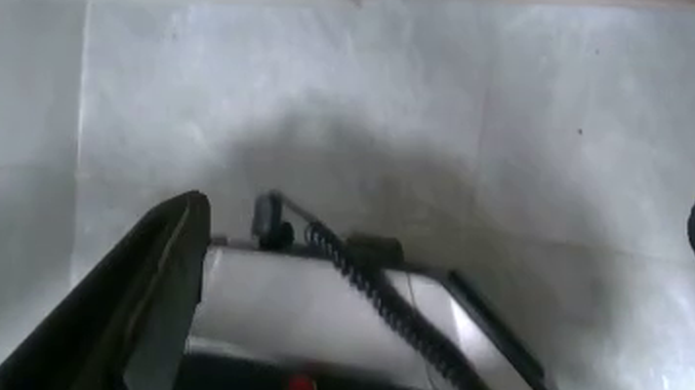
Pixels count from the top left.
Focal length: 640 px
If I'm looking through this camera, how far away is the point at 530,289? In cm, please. 72.4 cm.
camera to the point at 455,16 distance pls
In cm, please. 72.1 cm.
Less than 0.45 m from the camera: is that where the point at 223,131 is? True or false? False.
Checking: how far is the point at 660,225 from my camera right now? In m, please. 0.667 m.
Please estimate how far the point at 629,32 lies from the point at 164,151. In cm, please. 58.7 cm.
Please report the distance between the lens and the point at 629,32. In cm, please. 66.4 cm.
